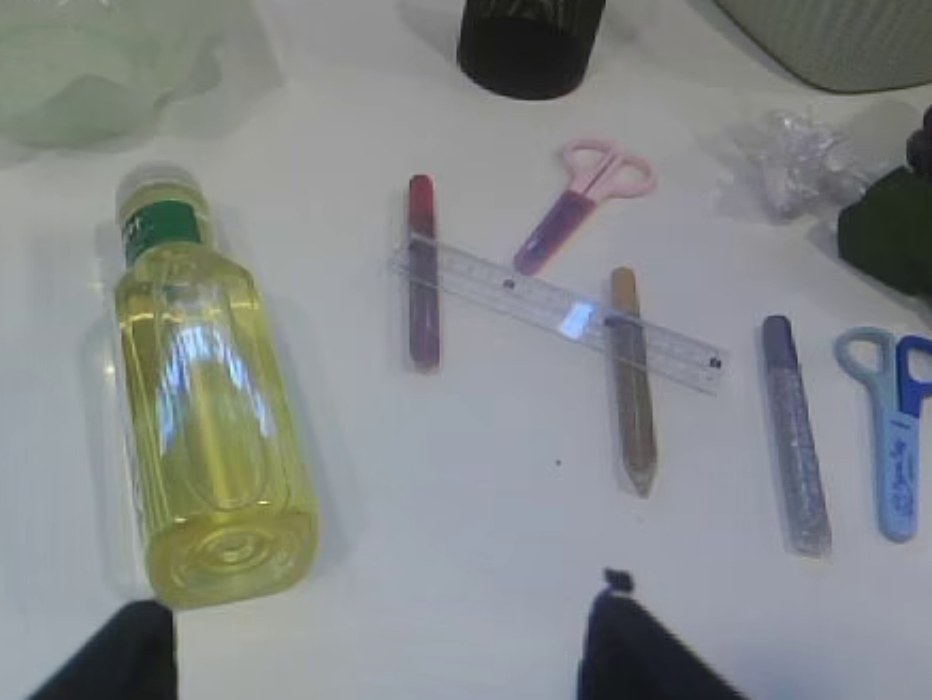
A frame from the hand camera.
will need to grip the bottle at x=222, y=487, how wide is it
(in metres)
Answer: 0.057 metres.
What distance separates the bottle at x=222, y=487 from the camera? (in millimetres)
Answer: 362 millimetres.
